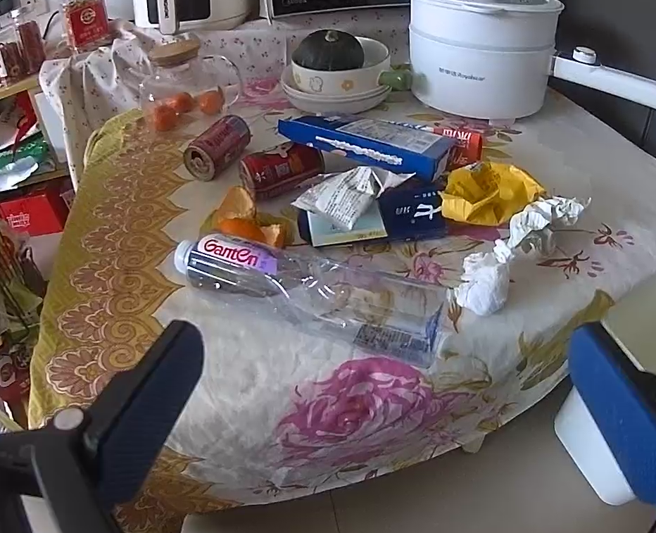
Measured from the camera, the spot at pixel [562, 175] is 0.460 meters away.
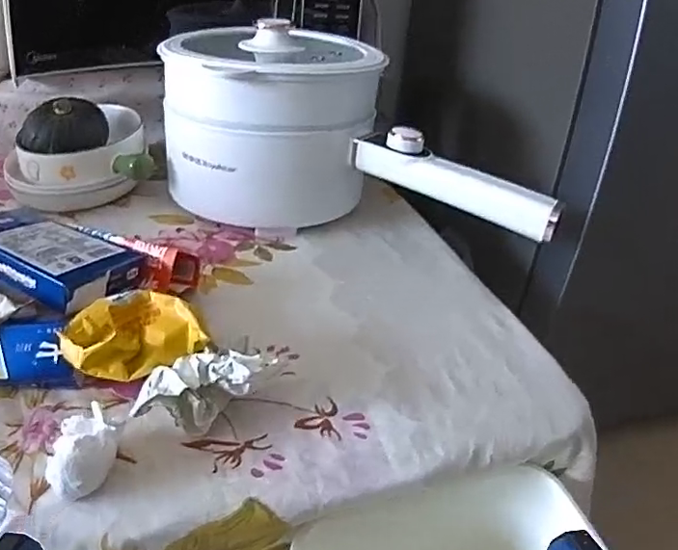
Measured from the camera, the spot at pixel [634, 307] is 0.665 meters away.
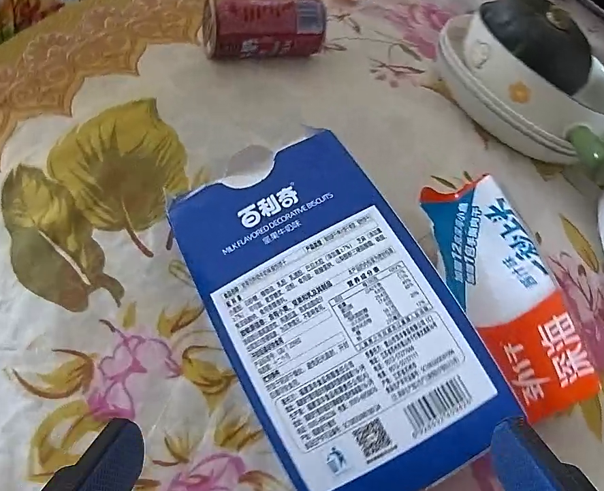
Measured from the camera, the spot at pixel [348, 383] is 0.148 meters away.
